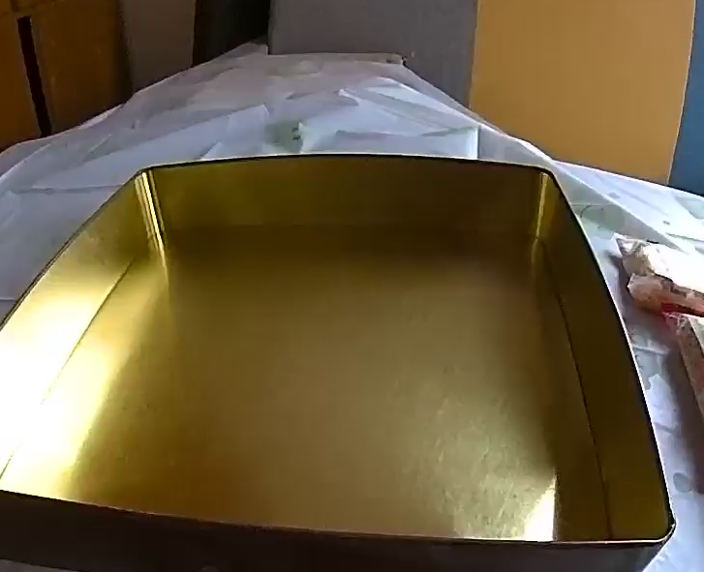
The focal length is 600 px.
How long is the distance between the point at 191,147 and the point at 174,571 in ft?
1.460

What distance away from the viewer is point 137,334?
31.8 cm

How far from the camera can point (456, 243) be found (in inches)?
15.28

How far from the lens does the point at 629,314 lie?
0.331 metres

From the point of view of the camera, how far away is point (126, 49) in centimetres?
141.5

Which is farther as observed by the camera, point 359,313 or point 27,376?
point 359,313

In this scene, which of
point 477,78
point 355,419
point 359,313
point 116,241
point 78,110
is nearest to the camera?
point 355,419

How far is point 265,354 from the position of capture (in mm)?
299

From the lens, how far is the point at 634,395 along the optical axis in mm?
202

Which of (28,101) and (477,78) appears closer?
(477,78)

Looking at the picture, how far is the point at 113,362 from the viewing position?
298 mm

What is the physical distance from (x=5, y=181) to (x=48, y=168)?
5.3cm

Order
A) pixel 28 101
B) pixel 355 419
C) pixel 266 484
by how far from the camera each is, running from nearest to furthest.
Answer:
1. pixel 266 484
2. pixel 355 419
3. pixel 28 101

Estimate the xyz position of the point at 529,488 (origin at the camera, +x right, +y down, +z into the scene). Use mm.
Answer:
(74, 80, 225)

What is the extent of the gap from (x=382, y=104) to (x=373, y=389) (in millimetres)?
404

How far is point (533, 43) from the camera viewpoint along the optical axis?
947 millimetres

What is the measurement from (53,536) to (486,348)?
0.726 ft

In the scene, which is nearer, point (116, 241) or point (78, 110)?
point (116, 241)

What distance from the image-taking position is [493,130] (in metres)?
0.548

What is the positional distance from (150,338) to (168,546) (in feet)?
0.543

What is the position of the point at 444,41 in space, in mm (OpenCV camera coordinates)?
(159, -444, 985)

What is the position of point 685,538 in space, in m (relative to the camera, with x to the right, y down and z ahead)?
(0.140, 0.096, 0.201)

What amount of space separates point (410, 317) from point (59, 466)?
19.5 cm
